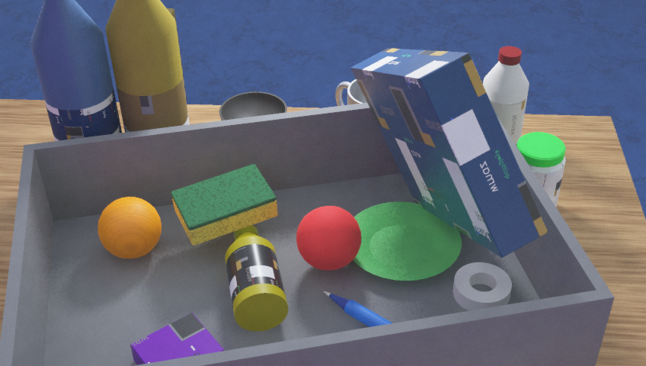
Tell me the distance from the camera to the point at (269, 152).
114.8 cm or so.
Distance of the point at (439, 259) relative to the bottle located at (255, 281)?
roughly 24.1 cm
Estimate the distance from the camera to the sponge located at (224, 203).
Roughly 104.6 cm from the viewpoint.
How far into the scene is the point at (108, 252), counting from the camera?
Maybe 109.4 cm.
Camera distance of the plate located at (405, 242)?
Roughly 109.6 cm.
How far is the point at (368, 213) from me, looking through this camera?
Roughly 112.5 cm from the viewpoint.
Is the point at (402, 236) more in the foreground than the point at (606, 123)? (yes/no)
Yes.
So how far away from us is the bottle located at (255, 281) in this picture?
About 96.3 cm from the camera.
